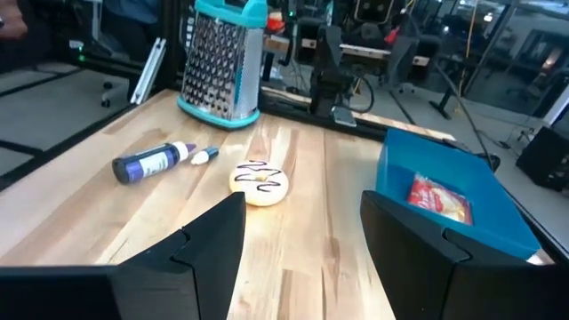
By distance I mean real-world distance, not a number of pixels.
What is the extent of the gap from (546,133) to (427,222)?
380.4cm

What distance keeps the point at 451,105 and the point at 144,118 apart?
16.270ft

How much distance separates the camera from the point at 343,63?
40.7cm

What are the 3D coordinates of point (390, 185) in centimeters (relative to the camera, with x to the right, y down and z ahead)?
(19.2, 4.9, 51.4)

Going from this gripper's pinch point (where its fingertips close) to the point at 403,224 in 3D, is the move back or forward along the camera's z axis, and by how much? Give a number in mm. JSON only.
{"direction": "back", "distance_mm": 32}

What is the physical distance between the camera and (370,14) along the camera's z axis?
14.91 inches

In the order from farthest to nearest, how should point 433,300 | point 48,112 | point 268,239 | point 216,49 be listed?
1. point 48,112
2. point 216,49
3. point 268,239
4. point 433,300

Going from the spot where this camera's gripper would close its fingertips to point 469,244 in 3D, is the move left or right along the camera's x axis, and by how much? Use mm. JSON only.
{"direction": "right", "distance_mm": 33}

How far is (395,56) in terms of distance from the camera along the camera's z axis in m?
0.350

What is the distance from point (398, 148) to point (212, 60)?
15.21 inches

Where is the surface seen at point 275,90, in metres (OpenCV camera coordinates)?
(-0.020, -0.173, 0.739)

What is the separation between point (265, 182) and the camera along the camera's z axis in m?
0.388

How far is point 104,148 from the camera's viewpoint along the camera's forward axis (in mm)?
416

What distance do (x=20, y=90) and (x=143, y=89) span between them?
2.441m

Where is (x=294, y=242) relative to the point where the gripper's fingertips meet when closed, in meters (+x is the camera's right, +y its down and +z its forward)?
(0.004, 0.083, 0.238)

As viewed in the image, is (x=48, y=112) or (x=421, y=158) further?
(x=48, y=112)

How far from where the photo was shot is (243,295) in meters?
0.274

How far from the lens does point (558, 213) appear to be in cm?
236.5

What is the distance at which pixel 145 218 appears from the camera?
1.070ft

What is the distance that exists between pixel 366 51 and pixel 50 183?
0.425 metres

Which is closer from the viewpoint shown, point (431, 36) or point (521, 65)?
point (431, 36)

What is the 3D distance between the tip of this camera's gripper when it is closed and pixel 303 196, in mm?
322

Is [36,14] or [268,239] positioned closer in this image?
[268,239]

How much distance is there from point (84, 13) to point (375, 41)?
2.058ft

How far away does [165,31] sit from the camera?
594 millimetres

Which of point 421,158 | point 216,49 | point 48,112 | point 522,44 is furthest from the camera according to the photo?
point 522,44

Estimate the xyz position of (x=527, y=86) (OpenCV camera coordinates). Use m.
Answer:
(3.680, -1.071, 4.294)
